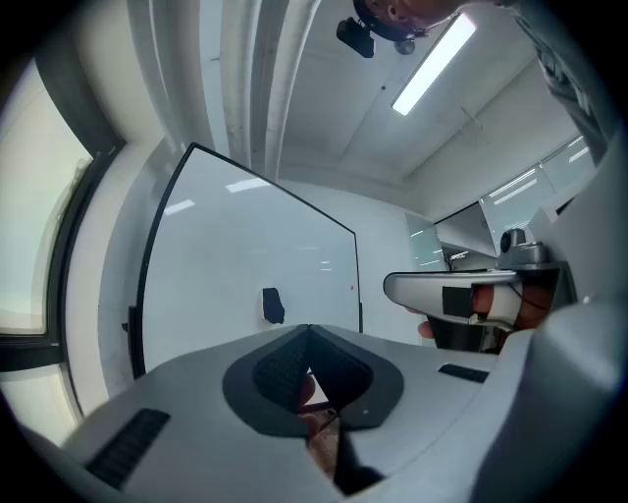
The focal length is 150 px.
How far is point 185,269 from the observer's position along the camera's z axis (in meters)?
0.36

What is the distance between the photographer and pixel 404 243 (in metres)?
1.99

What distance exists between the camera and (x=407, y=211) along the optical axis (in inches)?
89.29

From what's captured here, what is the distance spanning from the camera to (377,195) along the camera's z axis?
232.5cm

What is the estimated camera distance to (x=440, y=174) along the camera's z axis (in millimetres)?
2113

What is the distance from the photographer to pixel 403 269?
5.989ft

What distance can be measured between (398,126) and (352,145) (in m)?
0.82

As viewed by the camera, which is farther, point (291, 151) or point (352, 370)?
point (291, 151)

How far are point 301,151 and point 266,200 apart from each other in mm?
1931

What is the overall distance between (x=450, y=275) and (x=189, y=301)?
54.1 cm

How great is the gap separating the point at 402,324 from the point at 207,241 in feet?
6.75

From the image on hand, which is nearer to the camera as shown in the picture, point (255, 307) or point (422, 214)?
point (255, 307)

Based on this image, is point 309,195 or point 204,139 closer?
point 204,139

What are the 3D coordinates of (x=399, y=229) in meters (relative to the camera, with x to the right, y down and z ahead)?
(1.298, -0.336, 2.036)

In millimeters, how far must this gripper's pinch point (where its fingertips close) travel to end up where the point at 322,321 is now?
729

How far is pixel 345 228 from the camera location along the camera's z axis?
3.893 ft

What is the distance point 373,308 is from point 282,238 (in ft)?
4.36

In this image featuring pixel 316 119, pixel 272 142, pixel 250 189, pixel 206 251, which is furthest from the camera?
pixel 316 119

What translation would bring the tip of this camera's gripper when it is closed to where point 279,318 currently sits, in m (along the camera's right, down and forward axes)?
(-0.136, 0.197, 0.406)

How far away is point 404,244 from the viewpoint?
1.98 metres

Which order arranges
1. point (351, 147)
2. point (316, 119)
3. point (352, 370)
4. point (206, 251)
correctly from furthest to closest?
1. point (351, 147)
2. point (316, 119)
3. point (206, 251)
4. point (352, 370)

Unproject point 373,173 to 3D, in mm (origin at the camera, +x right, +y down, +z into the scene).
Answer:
(1118, -1469, 2478)

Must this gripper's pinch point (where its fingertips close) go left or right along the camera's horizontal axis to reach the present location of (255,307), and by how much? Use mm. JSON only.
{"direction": "left", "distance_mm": 220}

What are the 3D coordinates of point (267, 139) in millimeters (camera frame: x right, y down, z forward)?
(-264, -639, 709)

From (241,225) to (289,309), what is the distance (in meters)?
0.40

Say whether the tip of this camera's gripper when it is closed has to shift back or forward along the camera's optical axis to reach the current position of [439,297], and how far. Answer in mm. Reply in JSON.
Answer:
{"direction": "back", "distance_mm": 41}

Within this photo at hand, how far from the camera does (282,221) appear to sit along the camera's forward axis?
681 mm
